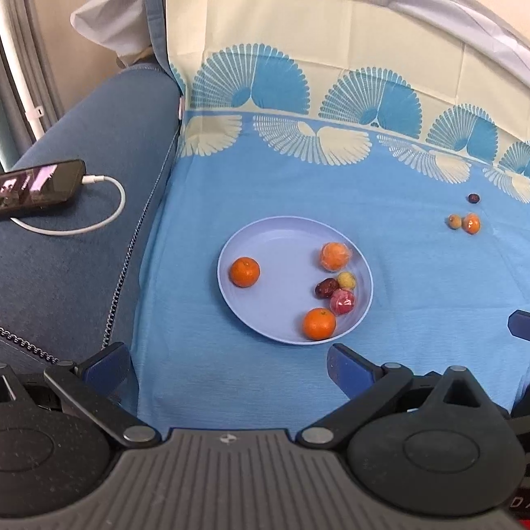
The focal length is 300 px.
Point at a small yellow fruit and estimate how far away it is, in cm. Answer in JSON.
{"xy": [346, 280], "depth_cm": 36.3}
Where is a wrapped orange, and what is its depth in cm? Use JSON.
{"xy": [335, 256], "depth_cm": 37.9}
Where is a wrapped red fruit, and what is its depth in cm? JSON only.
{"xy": [342, 302], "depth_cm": 34.2}
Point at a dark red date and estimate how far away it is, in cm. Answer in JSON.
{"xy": [325, 288], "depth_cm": 36.1}
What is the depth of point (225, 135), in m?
0.623
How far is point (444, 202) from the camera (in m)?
0.498
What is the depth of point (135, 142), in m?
0.403
